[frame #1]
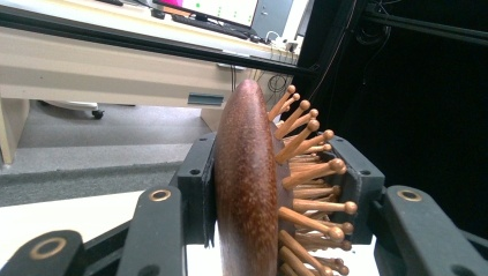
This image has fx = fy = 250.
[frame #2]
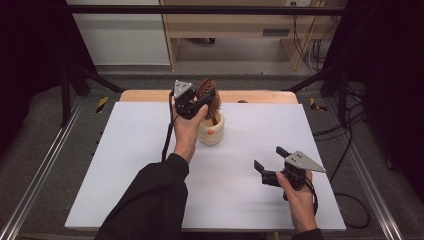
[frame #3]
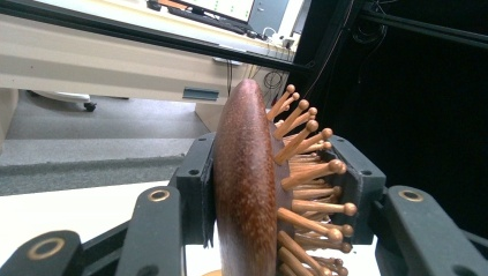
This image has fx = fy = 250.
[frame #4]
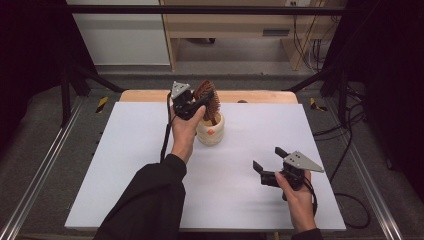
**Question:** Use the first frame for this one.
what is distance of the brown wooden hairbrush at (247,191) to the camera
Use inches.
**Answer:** roughly 2.7 inches

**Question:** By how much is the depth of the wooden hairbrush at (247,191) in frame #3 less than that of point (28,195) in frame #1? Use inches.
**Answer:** 37.8 inches

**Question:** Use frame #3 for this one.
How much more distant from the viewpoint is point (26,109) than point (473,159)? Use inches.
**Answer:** roughly 20.1 inches

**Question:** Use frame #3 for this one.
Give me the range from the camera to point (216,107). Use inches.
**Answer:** roughly 70.0 inches

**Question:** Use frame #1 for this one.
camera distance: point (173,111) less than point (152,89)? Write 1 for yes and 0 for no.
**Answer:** 0

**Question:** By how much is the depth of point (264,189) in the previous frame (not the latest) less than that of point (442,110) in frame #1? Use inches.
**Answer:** 37.1 inches

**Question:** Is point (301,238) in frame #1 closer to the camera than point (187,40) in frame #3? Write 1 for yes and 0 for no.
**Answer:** 1

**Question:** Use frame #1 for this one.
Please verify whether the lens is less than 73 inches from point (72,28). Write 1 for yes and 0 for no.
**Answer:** 1

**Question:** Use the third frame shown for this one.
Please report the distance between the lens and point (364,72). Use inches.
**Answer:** roughly 51.4 inches

